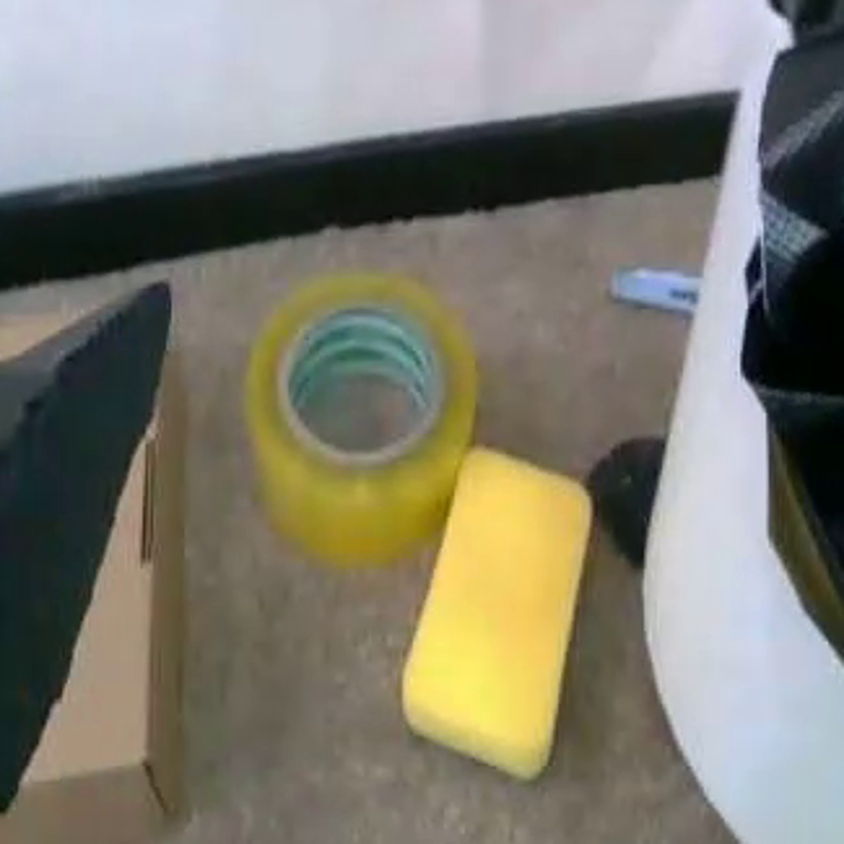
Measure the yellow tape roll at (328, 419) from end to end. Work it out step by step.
True size ≈ 11.6 cm
Endpoints: (248, 419), (473, 419)
Apparent size = 473 - 248 = 225 px
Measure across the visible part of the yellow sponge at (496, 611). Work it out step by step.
True size ≈ 6.8 cm
Endpoints: (426, 594), (570, 630)
Apparent size = sqrt((570 - 426)^2 + (630 - 594)^2) = 148 px
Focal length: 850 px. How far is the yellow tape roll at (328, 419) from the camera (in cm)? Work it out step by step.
Depth = focal length * true size / apparent size = 850 * 11.6 / 225 = 43.8 cm
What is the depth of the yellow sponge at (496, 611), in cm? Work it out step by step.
Depth = focal length * true size / apparent size = 850 * 6.8 / 148 = 39.1 cm
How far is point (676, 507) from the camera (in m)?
0.36
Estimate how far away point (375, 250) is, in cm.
55.9
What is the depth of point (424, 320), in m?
0.47
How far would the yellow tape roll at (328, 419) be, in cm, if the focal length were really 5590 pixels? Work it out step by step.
Depth = focal length * true size / apparent size = 5590 * 11.6 / 225 = 288.2 cm
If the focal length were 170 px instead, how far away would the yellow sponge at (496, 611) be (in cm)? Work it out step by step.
Depth = focal length * true size / apparent size = 170 * 6.8 / 148 = 7.8 cm
